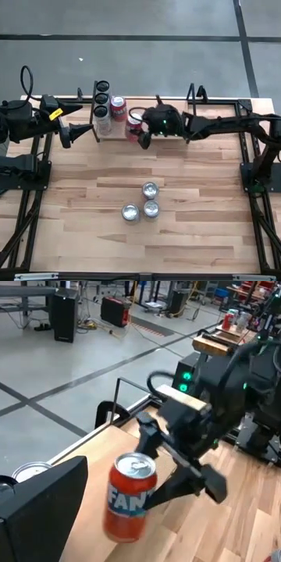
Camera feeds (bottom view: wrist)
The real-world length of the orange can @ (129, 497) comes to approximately 132 mm.
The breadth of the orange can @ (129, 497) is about 53 mm.
